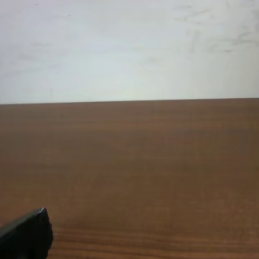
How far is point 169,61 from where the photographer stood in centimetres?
58.6

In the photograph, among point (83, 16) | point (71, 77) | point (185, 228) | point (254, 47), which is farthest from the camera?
point (71, 77)

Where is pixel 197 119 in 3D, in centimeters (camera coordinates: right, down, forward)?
(14.4, -2.1, 52.4)

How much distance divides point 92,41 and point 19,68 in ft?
0.647

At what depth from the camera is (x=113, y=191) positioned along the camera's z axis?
1.221 feet

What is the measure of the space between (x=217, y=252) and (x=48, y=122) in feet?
1.502

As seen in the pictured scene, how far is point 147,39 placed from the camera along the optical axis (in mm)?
573

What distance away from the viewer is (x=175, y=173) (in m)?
0.387

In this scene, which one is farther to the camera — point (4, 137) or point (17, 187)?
point (4, 137)

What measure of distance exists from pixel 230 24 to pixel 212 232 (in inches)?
17.27

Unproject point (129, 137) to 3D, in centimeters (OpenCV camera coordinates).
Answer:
(0.3, 1.6, 49.6)

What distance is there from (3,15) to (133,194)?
509mm

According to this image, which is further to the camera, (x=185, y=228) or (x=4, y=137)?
(x=4, y=137)

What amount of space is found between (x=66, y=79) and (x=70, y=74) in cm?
1.9

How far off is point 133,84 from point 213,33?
0.723 ft

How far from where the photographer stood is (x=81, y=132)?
540 mm

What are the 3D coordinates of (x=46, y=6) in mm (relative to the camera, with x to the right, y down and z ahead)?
(-178, -266, 582)

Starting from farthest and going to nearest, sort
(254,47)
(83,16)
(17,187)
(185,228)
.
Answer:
(83,16), (254,47), (17,187), (185,228)

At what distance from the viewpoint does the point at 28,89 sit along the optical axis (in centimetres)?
68.7

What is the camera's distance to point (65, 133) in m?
0.548

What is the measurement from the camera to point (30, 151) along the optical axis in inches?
19.83

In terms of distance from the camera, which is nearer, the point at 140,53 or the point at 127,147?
the point at 127,147

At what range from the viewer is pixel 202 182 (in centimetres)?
35.8
